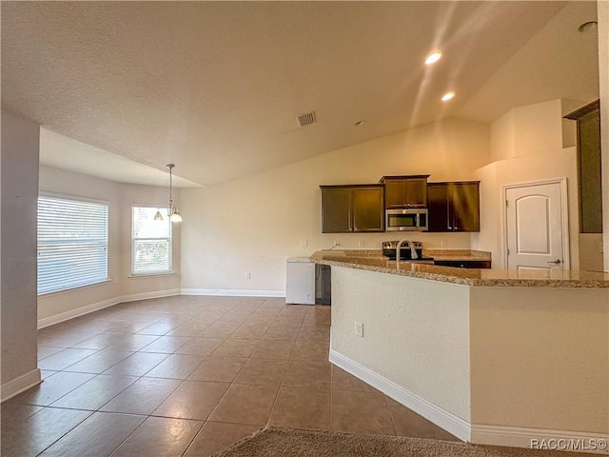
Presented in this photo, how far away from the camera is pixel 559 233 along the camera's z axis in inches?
138

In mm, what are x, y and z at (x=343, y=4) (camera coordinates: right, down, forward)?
(265, -1539, 1752)

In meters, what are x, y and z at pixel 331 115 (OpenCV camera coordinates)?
(0.37, -1.55, 3.50)

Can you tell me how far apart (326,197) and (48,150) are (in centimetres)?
405

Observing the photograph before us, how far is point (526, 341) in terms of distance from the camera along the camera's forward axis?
1.60m

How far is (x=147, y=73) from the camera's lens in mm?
1941

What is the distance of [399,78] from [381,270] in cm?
242

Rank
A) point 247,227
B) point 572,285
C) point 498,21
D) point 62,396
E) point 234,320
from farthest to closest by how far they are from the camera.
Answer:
point 247,227 > point 234,320 > point 498,21 > point 62,396 > point 572,285

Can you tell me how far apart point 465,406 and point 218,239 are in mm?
4957

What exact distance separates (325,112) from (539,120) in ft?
11.5

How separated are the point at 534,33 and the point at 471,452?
13.1ft

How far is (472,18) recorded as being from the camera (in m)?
2.34

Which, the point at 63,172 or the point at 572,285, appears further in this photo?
the point at 63,172

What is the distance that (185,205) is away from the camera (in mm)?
5629

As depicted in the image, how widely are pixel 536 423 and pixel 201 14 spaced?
3.29 metres

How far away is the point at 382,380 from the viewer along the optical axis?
86.1 inches

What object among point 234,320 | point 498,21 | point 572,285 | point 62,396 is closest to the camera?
point 572,285

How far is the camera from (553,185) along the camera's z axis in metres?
3.57

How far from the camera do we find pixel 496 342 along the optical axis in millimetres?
1626

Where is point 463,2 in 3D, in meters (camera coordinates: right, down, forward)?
(1.31, -1.86, 2.10)

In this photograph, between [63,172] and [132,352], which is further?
[63,172]

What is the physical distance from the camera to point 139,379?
2.38 m

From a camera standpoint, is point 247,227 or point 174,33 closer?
point 174,33
